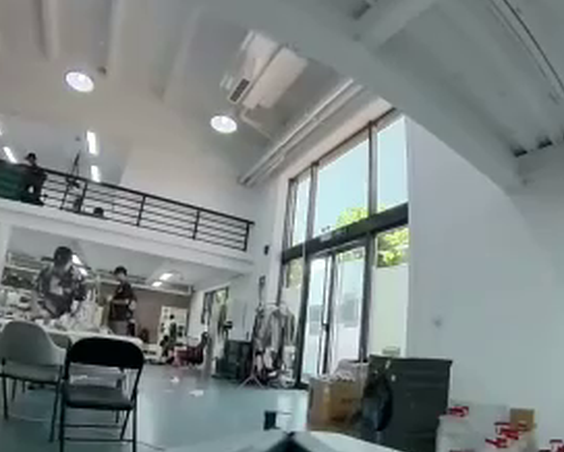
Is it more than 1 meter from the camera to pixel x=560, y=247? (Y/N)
Y.
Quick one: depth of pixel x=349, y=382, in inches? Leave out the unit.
120.6
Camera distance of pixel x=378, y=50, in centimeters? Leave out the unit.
159.4
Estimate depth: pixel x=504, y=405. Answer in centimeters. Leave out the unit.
188.4
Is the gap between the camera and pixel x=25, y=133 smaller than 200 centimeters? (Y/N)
N.
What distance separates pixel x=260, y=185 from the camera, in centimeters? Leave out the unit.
769.0
